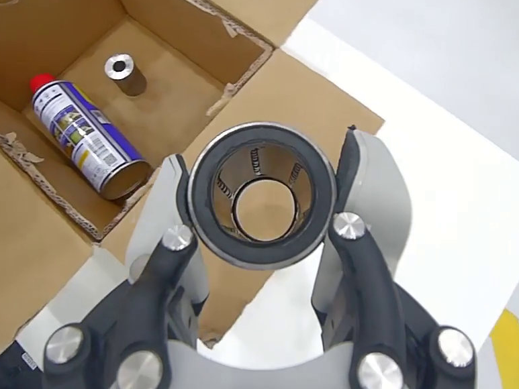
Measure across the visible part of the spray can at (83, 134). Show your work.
True span ~ 6.2 cm
Endpoints: (64, 152), (105, 116)
Apparent span = sqrt((105 - 64)**2 + (152 - 116)**2) = 55 px
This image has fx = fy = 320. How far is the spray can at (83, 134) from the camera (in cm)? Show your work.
Depth = focal length * true span / apparent span = 320 * 6.2 / 55 = 36.1 cm
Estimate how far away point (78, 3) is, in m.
0.427
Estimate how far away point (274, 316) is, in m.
0.377
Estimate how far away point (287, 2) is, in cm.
30.9
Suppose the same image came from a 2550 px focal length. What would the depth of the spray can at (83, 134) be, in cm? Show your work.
Depth = focal length * true span / apparent span = 2550 * 6.2 / 55 = 287.5 cm
